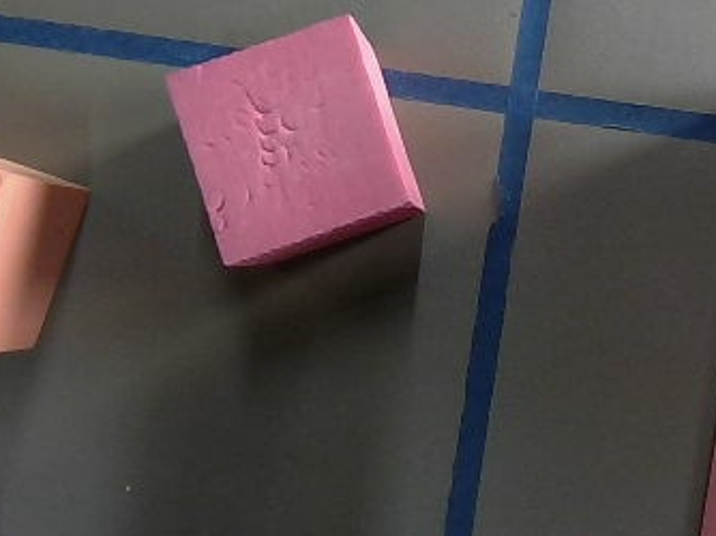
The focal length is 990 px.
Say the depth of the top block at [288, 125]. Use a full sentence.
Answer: Relative to the camera, the top block at [288, 125] sits at a depth of 30.1 cm.
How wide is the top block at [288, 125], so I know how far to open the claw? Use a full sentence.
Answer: In reality, the top block at [288, 125] is 6.2 cm wide.
